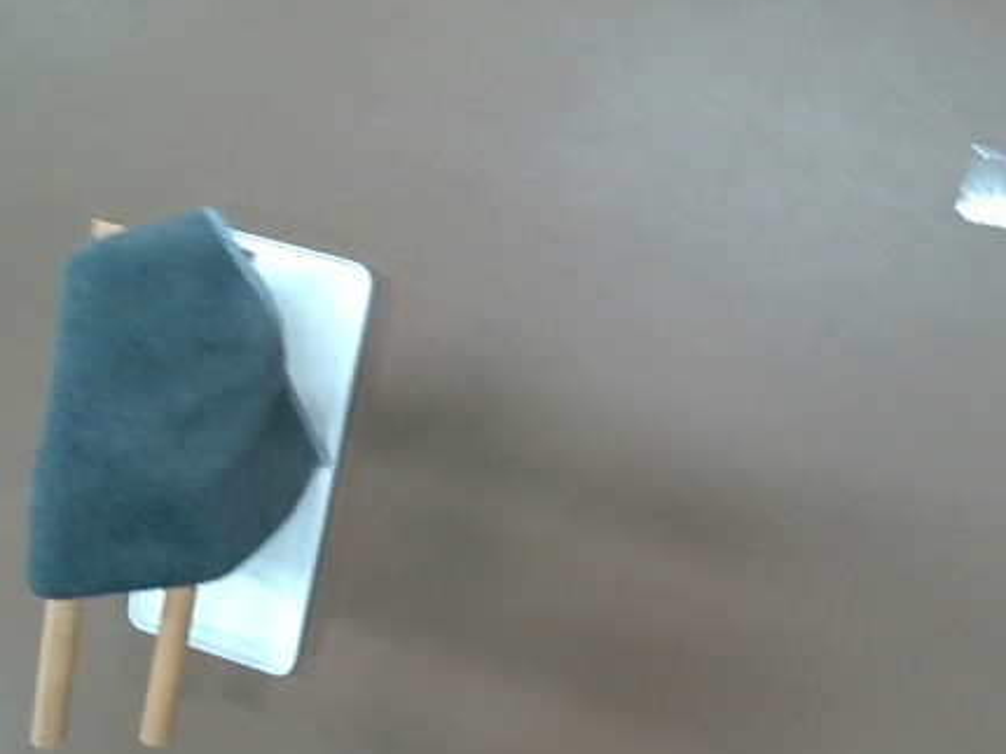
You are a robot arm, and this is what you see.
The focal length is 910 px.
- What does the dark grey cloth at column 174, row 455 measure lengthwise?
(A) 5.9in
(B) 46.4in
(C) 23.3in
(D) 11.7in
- A
